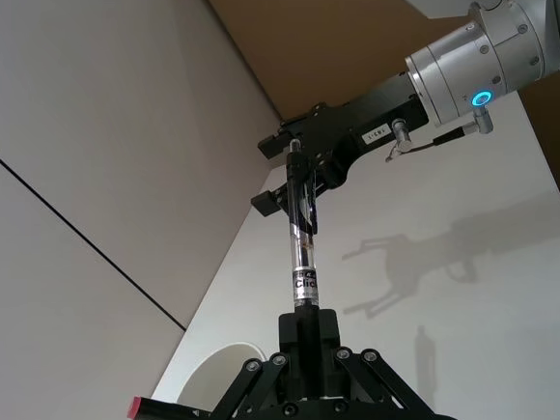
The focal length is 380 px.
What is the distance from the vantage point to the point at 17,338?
1.317 ft

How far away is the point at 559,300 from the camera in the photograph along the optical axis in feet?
1.072

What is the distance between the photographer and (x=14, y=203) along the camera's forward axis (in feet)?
1.400

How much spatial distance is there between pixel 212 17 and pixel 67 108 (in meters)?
0.428

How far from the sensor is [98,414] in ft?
1.469

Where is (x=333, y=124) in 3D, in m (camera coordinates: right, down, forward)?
(0.043, -0.069, 0.302)

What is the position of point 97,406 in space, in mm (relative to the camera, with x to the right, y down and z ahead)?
(-211, 227, 449)

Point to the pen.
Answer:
(302, 231)

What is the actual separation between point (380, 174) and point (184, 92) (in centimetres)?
37.5

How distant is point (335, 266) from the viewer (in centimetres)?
50.8

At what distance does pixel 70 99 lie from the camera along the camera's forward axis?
0.504 meters

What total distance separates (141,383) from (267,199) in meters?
0.349

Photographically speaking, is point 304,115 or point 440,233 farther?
point 440,233

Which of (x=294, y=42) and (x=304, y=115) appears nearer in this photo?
(x=304, y=115)

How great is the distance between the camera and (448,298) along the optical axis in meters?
0.384

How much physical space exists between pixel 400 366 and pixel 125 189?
1.373 ft

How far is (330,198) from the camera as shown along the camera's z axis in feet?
2.145

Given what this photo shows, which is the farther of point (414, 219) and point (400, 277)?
point (414, 219)
